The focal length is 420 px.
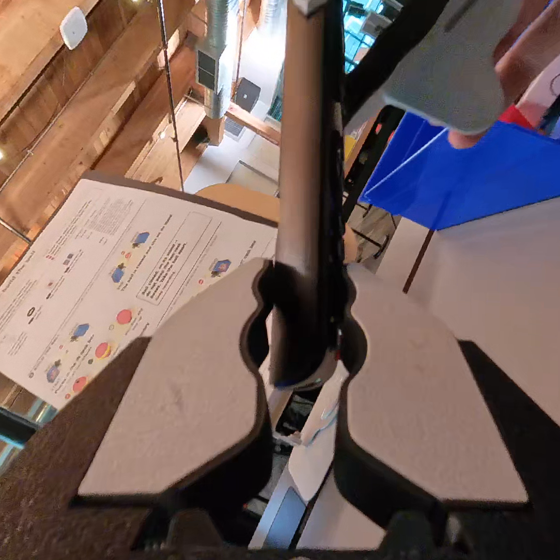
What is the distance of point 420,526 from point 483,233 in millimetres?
378

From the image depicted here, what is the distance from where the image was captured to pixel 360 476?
2.69 inches

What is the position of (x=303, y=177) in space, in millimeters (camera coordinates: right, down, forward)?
(8, -31, 128)

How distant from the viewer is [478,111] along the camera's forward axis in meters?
0.171

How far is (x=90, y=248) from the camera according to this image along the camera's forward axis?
56.8cm

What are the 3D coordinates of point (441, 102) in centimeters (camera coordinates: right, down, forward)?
(6.8, -7.4, 17.4)

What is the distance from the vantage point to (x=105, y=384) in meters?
0.082

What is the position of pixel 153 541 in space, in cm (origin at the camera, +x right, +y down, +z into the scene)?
(-1.9, 3.9, 6.1)

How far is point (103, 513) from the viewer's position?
61 millimetres

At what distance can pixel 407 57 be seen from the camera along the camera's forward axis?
17.5cm

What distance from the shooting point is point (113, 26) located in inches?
181.25

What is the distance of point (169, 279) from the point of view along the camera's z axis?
49.6 cm

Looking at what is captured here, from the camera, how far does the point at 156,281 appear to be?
501 millimetres
